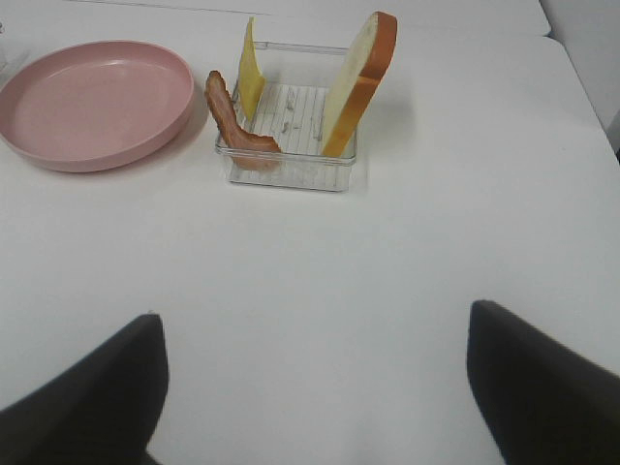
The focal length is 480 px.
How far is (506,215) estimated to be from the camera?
455 mm

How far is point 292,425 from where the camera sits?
33.1cm

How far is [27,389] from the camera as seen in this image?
1.123ft

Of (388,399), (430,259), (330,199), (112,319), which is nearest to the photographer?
(388,399)

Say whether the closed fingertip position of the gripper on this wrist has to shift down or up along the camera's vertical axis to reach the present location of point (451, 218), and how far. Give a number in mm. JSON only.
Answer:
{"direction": "up", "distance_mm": 28}

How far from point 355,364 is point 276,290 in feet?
0.286

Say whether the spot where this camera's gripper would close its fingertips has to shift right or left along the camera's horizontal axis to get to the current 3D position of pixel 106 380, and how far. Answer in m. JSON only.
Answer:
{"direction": "left", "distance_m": 0.037}

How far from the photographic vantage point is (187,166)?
49.0 centimetres

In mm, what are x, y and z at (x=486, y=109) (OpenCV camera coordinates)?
(201, -119, 555)

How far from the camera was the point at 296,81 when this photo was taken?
22.85 inches

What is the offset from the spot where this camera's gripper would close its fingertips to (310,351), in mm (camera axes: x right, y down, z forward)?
(0, 71, 244)

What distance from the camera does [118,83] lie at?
56.3 centimetres

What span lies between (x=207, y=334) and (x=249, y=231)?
0.342 ft

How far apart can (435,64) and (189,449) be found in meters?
0.507

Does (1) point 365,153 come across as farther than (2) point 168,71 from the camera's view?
No

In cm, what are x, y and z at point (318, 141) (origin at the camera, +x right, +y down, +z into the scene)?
(0.8, -7.8, 51.7)

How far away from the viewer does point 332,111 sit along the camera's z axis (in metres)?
0.486

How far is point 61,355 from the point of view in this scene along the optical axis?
1.177ft

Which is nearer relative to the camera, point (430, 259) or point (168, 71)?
point (430, 259)

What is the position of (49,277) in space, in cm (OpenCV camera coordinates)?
(-21.4, 5.2, 40.2)

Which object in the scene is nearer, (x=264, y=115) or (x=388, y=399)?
(x=388, y=399)

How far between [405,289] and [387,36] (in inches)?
8.40

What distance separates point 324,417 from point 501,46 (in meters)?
0.525

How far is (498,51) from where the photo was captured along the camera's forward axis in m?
0.630

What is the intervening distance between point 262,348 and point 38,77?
412 millimetres

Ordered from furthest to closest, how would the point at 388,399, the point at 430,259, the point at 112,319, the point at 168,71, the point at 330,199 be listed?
the point at 168,71 → the point at 330,199 → the point at 430,259 → the point at 112,319 → the point at 388,399

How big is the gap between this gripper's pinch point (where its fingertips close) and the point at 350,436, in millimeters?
239
